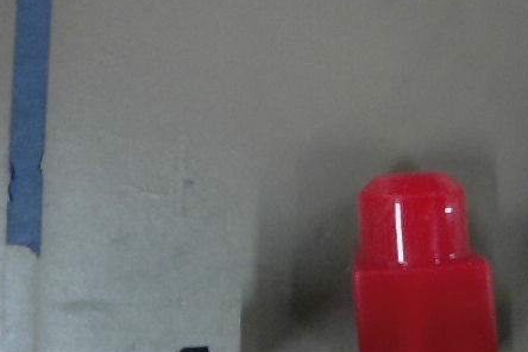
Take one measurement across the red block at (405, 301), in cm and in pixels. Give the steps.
True size ≈ 3.1 cm
Endpoints: (355, 306), (493, 295)
Size in the image = √((493 − 355)² + (306 − 295)²) = 138 px
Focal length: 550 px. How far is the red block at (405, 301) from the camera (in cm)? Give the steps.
Distance = focal length × true size ÷ size in the image = 550 × 3.1 ÷ 138 = 12.4 cm
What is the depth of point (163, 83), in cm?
15.6
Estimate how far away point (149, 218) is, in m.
0.158
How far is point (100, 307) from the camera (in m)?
0.159
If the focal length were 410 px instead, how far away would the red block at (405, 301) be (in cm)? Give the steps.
Distance = focal length × true size ÷ size in the image = 410 × 3.1 ÷ 138 = 9.2 cm
